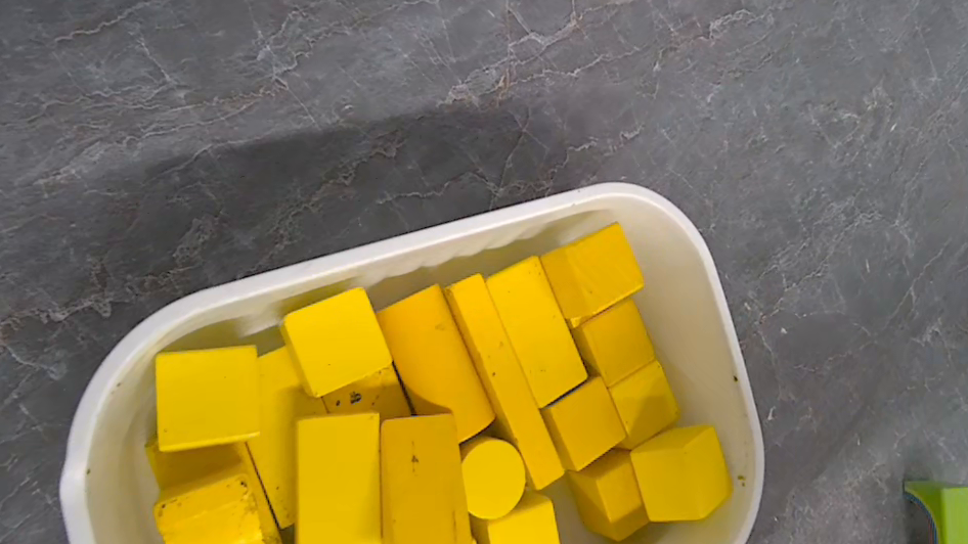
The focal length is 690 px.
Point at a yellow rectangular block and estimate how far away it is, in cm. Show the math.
Location: (521, 292)
Opposite edges: (510, 266), (564, 392)
Size in the image = √((564 − 510)² + (392 − 266)²) = 137 px
Actual size ≈ 5.7 cm
Distance = focal length × actual size ÷ size in the image = 690 × 5.7 ÷ 137 = 28.7 cm
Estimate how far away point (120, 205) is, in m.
0.26
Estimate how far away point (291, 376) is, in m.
0.27
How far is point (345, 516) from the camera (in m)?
0.26
